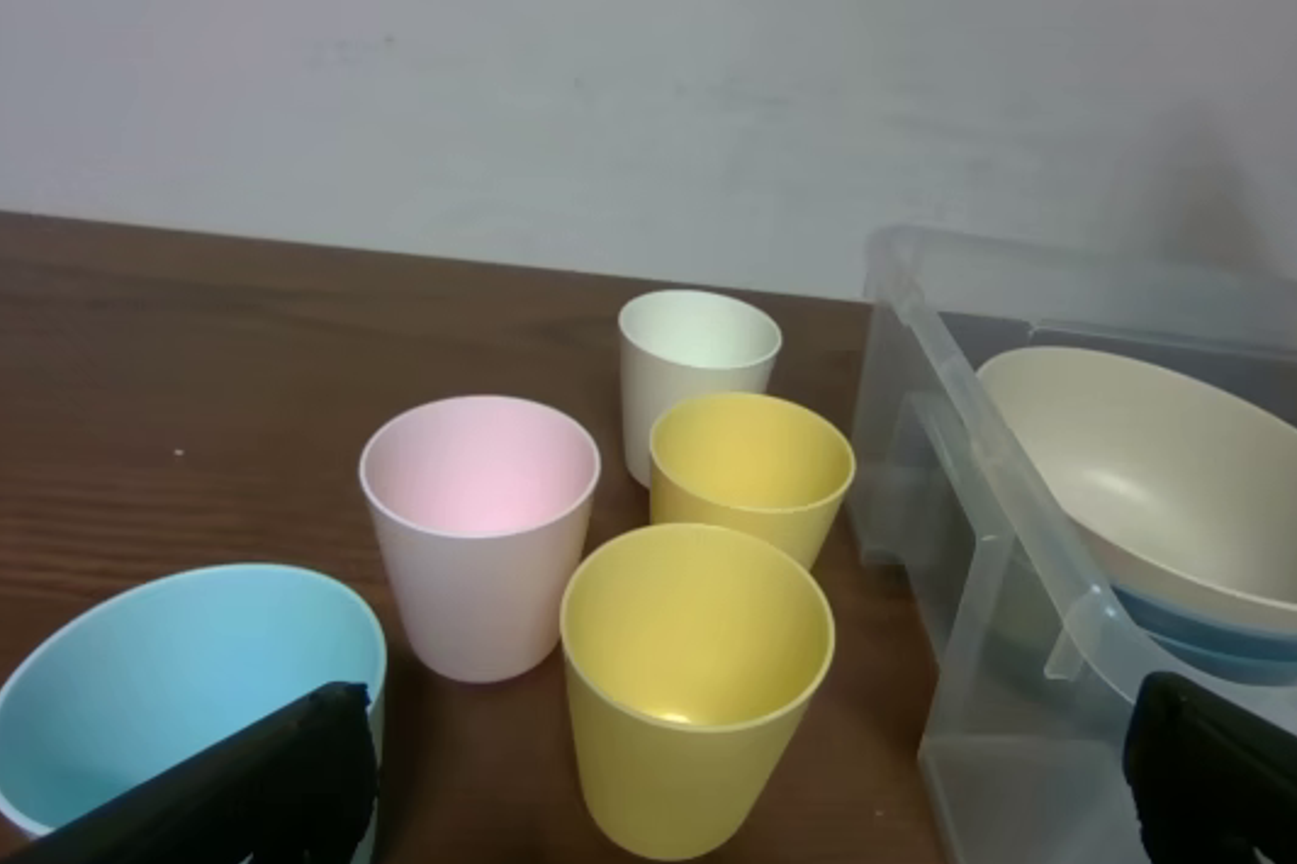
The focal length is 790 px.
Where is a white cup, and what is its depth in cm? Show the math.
Pixel: (699, 339)
Opposite edges: (624, 389), (765, 384)
Apparent size = sqrt((765 - 624)^2 + (389 - 384)^2) = 141 px
True size ≈ 6.4 cm
Distance = focal length * true size / apparent size = 790 * 6.4 / 141 = 35.9 cm
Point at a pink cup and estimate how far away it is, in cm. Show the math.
Pixel: (478, 473)
Opposite edges: (459, 397), (537, 663)
Apparent size = sqrt((537 - 459)^2 + (663 - 397)^2) = 277 px
True size ≈ 9.9 cm
Distance = focal length * true size / apparent size = 790 * 9.9 / 277 = 28.2 cm
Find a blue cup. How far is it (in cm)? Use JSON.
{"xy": [212, 643], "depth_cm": 20.8}
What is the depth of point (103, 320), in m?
0.441
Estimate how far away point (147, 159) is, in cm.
52.3
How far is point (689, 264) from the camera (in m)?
0.595
